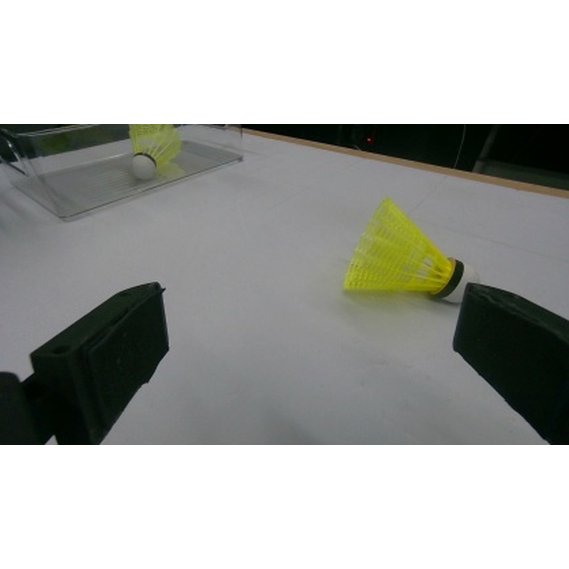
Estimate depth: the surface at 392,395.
146mm.

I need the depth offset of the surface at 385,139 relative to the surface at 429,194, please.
1336mm.

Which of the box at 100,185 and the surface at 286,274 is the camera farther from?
The box at 100,185.

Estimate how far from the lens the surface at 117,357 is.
65mm.

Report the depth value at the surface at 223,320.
183mm.

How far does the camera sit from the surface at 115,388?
64mm.

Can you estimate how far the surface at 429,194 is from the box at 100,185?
362mm.

